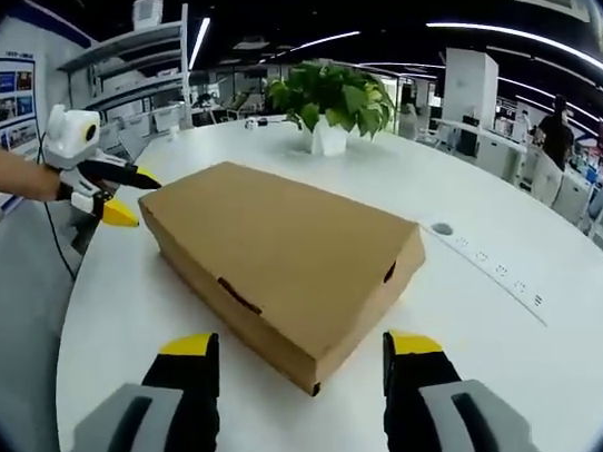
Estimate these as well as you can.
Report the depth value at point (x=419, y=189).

19.0 inches

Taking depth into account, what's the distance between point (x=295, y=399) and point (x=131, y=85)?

95.3 inches

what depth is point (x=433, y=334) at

7.5 inches

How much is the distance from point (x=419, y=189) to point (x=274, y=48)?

278.4 inches

